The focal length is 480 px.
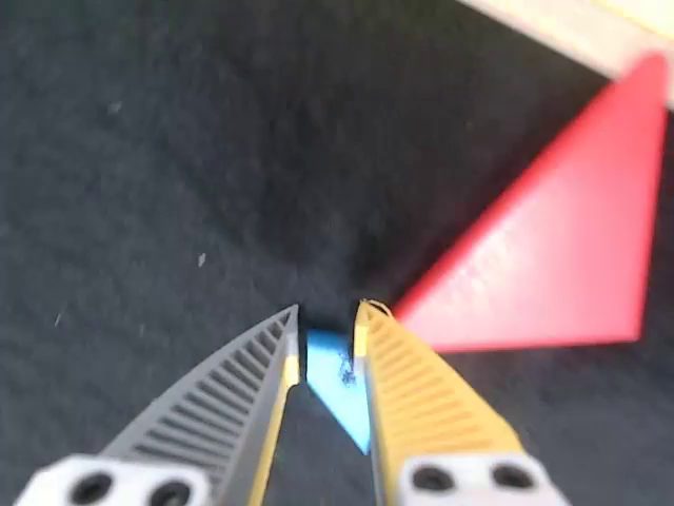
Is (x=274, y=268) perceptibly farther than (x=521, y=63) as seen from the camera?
Yes

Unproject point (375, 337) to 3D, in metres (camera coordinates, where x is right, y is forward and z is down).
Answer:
(0.012, 0.114, 0.021)

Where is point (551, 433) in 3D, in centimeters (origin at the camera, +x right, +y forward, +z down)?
(6.9, 14.7, 5.7)

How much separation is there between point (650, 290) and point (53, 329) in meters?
0.175

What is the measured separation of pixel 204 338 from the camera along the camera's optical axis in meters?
0.148

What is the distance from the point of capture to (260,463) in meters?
0.094

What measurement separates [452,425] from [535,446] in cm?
8.1

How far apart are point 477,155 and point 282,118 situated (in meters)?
0.049

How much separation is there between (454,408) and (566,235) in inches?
2.25

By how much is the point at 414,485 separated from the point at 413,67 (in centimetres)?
8.7

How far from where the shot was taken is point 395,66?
111 mm

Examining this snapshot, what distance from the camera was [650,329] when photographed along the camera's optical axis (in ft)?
0.426

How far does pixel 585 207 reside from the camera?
4.61 inches

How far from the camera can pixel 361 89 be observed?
0.374 ft

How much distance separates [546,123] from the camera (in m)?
0.113

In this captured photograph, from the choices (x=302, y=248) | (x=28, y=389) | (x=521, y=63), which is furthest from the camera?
(x=28, y=389)

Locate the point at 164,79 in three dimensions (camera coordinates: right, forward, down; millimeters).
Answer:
(-40, 119, -41)

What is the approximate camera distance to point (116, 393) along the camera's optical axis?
0.161 metres

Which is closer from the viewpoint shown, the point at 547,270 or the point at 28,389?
the point at 547,270

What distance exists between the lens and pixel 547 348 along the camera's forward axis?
0.445 ft

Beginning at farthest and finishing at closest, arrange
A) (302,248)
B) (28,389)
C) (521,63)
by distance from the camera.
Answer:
(28,389) → (302,248) → (521,63)

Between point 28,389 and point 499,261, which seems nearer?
point 499,261
